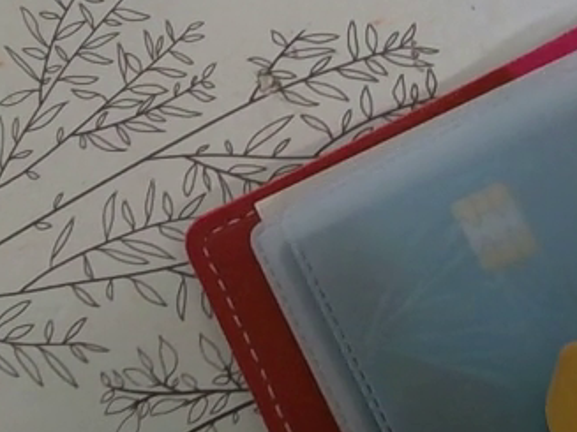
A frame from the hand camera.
**Question:** How deep is the credit card at (x=489, y=284) relative to the fingertips, in the gripper's pointing direction? Use a full sentence.
**Answer:** Only counting the approach direction, the credit card at (x=489, y=284) is forward of the fingertip plane by 1.2 centimeters.

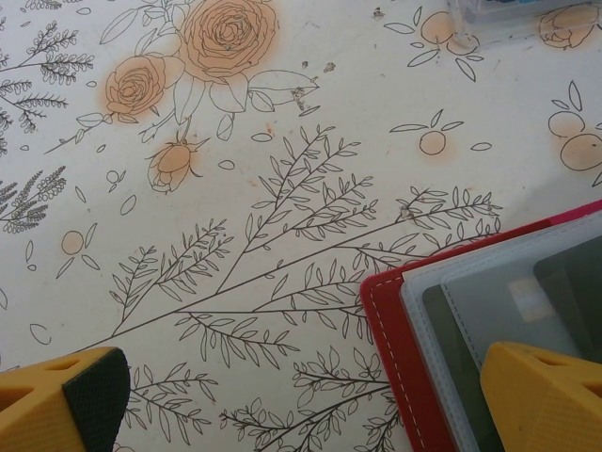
**Question:** How deep is the credit cards at (x=555, y=293) relative to the fingertips, in the gripper's pointing direction? Use a full sentence.
**Answer:** Only counting the approach direction, the credit cards at (x=555, y=293) is forward of the fingertip plane by 1.1 centimeters.

